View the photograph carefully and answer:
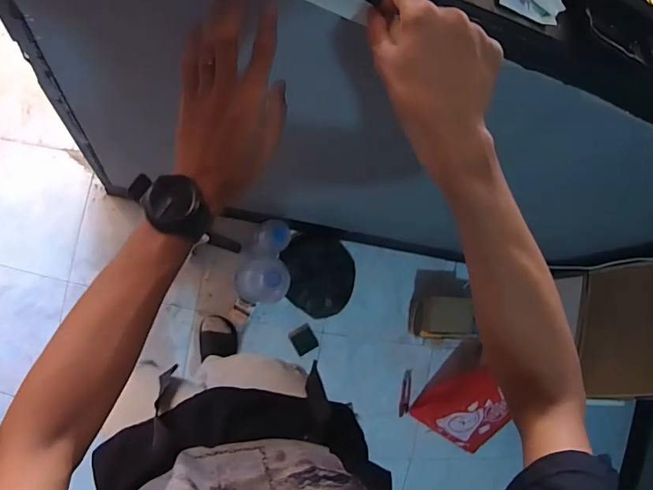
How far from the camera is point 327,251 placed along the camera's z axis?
4.746 feet

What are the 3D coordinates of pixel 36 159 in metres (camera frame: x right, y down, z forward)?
(-0.900, -0.259, 1.305)

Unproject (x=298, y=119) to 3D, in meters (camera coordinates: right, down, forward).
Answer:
(-0.037, -0.179, 0.681)

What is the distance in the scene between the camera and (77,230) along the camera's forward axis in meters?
1.322

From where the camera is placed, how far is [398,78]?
0.323 meters

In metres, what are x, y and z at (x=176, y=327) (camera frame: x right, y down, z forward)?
(-0.425, 0.244, 1.343)

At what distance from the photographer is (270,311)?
1.430 m

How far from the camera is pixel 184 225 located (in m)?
0.377

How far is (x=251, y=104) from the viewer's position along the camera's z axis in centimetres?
38.9

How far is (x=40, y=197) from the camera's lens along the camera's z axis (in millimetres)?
1294

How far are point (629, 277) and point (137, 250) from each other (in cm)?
127.1

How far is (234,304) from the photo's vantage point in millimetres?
1401

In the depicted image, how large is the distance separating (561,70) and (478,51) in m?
0.211

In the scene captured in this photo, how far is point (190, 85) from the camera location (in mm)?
386
